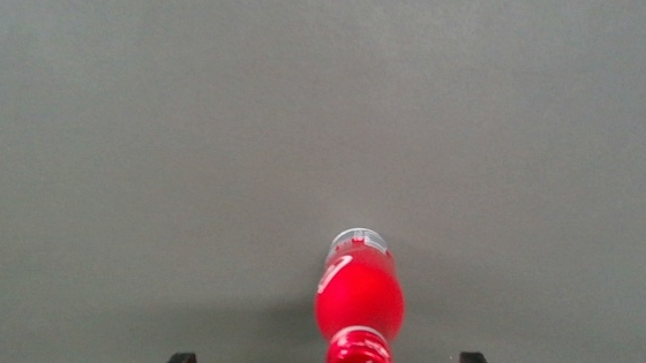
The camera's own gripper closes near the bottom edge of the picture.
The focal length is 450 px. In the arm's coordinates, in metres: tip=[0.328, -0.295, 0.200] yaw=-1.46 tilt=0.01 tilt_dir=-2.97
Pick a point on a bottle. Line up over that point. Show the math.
Bottle: pixel (360, 305)
Spot straight below the gripper: (332, 292)
Gap right in the image ≈ 0.014 m
Gap up in the image ≈ -0.002 m
Image right, in the arm's axes = (cos(yaw), sin(yaw)) = (cos(-1.46), sin(-1.46)) = (0.111, -0.994)
Image up, in the arm's axes = (-sin(yaw), cos(yaw)) = (0.994, 0.111)
Move = gap right × image right + gap up × image up = 0.014 × (0.111, -0.994) + (-0.002) × (0.994, 0.111) = (0.000, -0.014) m
Goal = tip + move = (0.328, -0.295) + (0.000, -0.014) = (0.328, -0.309) m
Length of the move = √(0.000² + (-0.014)²) = 0.014 m
Lined up before moving (within 0.02 m)? 0.014 < 0.02, so yes
